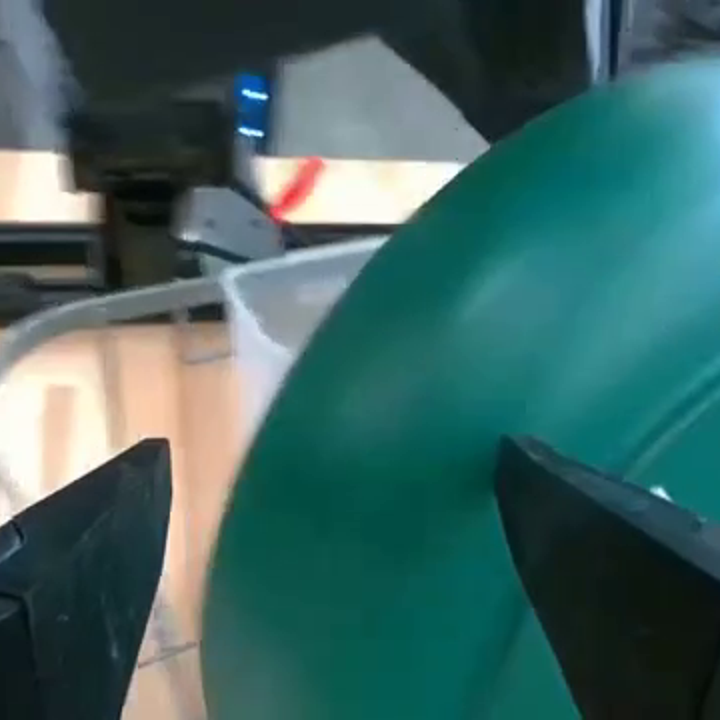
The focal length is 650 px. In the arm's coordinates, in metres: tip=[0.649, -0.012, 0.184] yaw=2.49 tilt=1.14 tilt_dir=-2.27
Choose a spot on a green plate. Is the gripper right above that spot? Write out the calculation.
Green plate: at (651, 299)
Where the gripper would land: (354, 471)
Gap right in the image ≈ 0.049 m
Gap up in the image ≈ 0.023 m
Image right, in the arm's axes = (cos(yaw), sin(yaw)) = (cos(2.49), sin(2.49)) = (-0.795, 0.606)
Image up, in the arm's axes = (-sin(yaw), cos(yaw)) = (-0.606, -0.795)
Move = gap right × image right + gap up × image up = 0.049 × (-0.795, 0.606) + 0.023 × (-0.606, -0.795) = (-0.053, 0.011) m
Target = tip + move = (0.649, -0.012) + (-0.053, 0.011) = (0.596, -0.001) m
Length of the move = √((-0.053)² + 0.011²) = 0.054 m
Lined up (within 0.02 m)? 0.054 ≥ 0.02, so no
